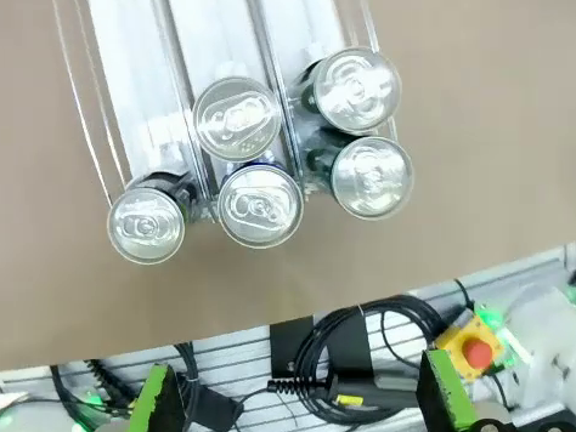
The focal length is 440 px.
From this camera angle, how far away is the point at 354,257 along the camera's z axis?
1.405 ft

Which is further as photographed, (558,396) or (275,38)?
(558,396)

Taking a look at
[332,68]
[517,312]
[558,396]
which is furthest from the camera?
[517,312]

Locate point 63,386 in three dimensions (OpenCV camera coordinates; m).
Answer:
(-0.339, 0.255, 0.570)

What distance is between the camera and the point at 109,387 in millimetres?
576

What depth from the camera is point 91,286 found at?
1.341 feet

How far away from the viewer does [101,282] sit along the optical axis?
409 millimetres

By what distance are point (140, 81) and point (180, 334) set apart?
0.825 ft

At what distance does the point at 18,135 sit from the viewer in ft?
1.198

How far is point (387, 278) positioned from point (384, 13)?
0.260m

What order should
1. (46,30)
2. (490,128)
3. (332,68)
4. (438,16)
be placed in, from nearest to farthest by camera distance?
1. (332,68)
2. (46,30)
3. (438,16)
4. (490,128)

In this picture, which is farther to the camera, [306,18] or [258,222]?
[306,18]

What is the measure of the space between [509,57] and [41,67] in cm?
46.1

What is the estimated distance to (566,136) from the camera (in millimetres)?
422

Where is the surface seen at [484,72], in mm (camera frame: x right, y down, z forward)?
(198, -147, 398)

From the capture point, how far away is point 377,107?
256mm

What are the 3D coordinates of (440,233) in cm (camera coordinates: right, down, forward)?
(15.6, 1.6, 43.2)

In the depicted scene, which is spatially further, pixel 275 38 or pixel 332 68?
pixel 275 38

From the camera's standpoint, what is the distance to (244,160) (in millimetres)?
256

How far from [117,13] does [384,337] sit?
0.540m

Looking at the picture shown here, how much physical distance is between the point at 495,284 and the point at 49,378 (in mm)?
704

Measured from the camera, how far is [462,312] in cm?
62.5

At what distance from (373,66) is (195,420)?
1.851ft
